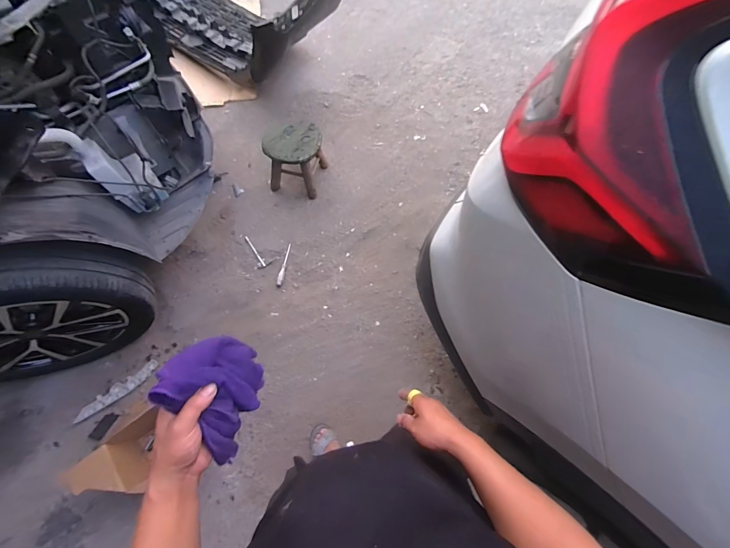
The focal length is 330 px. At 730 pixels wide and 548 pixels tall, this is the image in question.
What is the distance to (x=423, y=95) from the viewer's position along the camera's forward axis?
2140 millimetres

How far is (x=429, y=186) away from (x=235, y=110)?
129.8cm

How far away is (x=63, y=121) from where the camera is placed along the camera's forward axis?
1.092 meters

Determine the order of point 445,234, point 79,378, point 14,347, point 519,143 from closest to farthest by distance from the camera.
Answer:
point 519,143 → point 445,234 → point 14,347 → point 79,378

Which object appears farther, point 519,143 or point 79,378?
point 79,378

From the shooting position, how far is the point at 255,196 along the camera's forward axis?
178.8 centimetres

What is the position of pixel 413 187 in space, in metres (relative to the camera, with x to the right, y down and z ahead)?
(0.270, -0.481, 1.847)

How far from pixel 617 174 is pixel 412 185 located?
1.554 meters

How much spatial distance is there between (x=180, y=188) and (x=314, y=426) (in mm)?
1162

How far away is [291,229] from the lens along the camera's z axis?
1697 mm

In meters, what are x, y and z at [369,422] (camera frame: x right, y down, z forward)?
(0.019, 0.592, 1.318)

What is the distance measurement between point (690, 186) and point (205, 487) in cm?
156.5

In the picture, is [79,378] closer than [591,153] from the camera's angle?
No

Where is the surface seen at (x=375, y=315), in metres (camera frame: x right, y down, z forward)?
(0.051, 0.190, 1.522)

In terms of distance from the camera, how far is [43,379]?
4.547 feet

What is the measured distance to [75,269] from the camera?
977mm

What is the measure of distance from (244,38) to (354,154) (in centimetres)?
119.8

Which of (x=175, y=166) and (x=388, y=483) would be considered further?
(x=175, y=166)

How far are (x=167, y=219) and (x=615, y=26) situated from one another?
1.479 metres

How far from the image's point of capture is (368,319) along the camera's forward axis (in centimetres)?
151.6

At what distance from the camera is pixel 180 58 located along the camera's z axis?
2.244 meters

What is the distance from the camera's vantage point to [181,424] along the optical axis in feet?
1.259

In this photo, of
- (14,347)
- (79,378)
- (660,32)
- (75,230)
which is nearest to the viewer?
(660,32)
